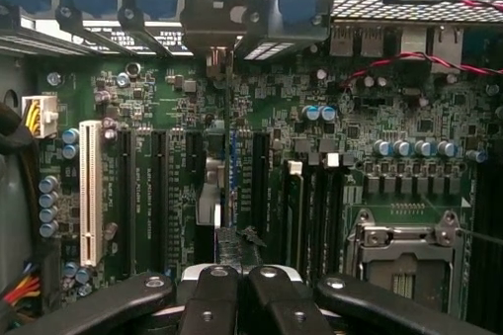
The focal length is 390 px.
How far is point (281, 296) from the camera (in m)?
0.094
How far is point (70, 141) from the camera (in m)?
0.230
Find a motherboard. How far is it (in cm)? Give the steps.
Location: (336, 155)
Edge pixels: (41, 162), (480, 173)
Apparent size = √((480 - 41)² + (173 - 162)²) = 439 px
Real size ≈ 27.5 cm
Distance from the camera = focal length × real size / apparent size = 390 × 27.5 / 439 = 24.4 cm
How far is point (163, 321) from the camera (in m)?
0.093
